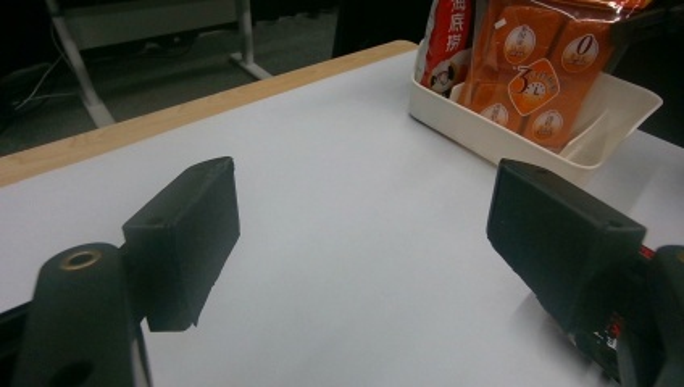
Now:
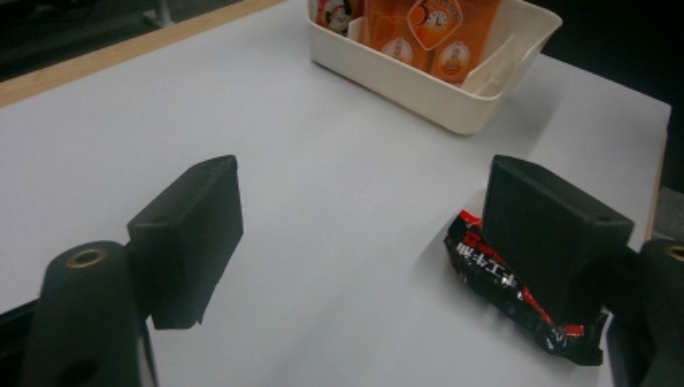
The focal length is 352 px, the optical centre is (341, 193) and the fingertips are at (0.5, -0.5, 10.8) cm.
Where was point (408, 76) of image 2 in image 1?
[501, 136]
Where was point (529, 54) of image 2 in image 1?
[633, 130]
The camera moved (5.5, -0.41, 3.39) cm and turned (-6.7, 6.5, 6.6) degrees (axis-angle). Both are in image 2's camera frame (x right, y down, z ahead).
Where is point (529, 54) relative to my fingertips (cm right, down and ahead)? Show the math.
In image 1: (633, 130)
Lens distortion: small
With the camera's turn undone = (633, 130) rotated by (6.7, -6.5, -6.6) degrees = (568, 64)
Disparity in x = 568 - 529 = 39 px
Pixels from centre = 568 - 341 = 227 px
Depth = (focal length * move right - pixels from centre * move ahead) / disparity = (352 * 5.5 - 227 * 3.39) / 39 = (1936 - 769.53) / 39 = 1166.47 / 39 = 29.9 cm
Right of the camera ~ 16.1 cm
Down from the camera ~ -12.1 cm
From the fingertips = (right, down, depth) - fingertips = (16.1, -12.1, 29.9) - (0.5, -0.5, 10.8) = (15.6, -11.6, 19.1) cm
Between the fingers? no
